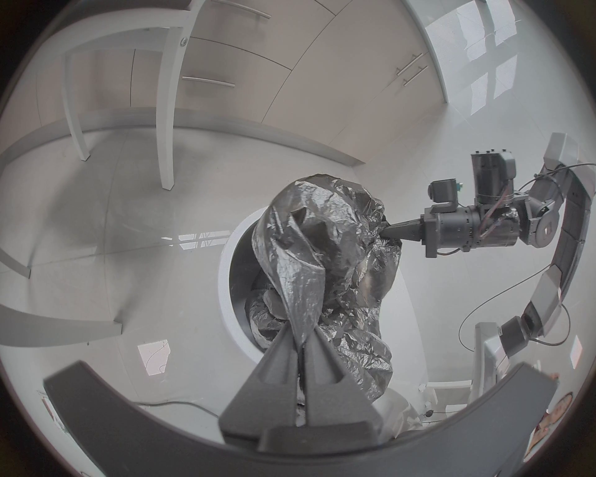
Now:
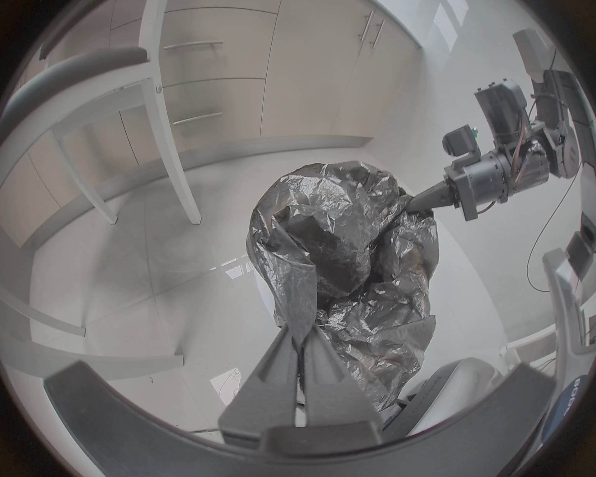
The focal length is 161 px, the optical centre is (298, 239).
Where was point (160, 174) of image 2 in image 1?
[147, 123]
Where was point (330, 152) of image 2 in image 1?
[321, 161]
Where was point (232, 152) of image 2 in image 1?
[228, 126]
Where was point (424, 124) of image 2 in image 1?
[415, 170]
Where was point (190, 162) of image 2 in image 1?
[182, 121]
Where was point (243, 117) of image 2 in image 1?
[253, 98]
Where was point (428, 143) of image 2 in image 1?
[412, 186]
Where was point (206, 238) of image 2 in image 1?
[172, 208]
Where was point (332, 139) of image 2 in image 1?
[327, 150]
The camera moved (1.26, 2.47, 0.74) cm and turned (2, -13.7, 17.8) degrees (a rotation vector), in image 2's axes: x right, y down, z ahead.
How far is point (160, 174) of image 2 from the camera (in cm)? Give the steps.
Match in image 1: (147, 123)
Lens distortion: too large to triangulate
Depth: about 47.7 cm
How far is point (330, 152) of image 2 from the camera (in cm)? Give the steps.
Match in image 1: (321, 161)
Lens distortion: too large to triangulate
Depth: about 84.7 cm
